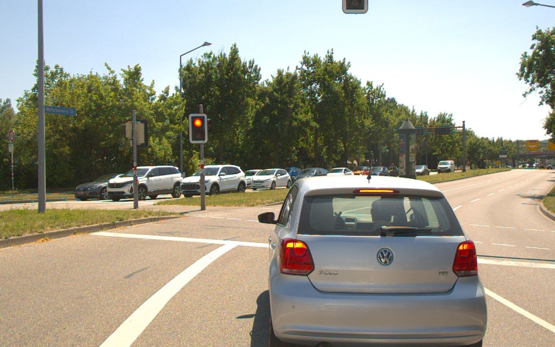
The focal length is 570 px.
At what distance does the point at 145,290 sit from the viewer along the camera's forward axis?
718cm

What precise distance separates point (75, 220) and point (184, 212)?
4952 millimetres

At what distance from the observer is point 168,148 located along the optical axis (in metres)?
48.0

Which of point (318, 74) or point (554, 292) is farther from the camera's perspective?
point (318, 74)

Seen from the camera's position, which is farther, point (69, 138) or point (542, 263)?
point (69, 138)

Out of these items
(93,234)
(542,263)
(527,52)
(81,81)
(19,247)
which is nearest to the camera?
(542,263)

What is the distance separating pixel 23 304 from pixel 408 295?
459 cm

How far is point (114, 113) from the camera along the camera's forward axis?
38409 mm

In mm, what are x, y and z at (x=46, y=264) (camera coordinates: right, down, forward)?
(-3667, 1378, 8978)

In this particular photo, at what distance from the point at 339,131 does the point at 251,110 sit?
15.5m

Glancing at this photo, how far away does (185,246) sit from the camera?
11076 millimetres

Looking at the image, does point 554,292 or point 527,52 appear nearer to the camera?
point 554,292

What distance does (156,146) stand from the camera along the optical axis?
4590 cm

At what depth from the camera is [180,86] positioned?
42159 mm

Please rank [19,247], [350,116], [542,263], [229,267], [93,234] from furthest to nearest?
[350,116] > [93,234] > [19,247] > [542,263] > [229,267]

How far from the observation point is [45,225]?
41.5 feet

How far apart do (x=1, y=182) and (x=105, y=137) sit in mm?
7647

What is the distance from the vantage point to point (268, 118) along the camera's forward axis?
57106 mm

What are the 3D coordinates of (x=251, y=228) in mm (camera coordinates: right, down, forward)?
(-666, 1341, 14611)

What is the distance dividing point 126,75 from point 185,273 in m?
31.5

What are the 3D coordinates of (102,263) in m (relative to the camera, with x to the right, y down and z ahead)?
(-2.84, 1.38, 9.16)

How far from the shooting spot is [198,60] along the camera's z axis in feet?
151

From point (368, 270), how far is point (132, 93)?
116ft
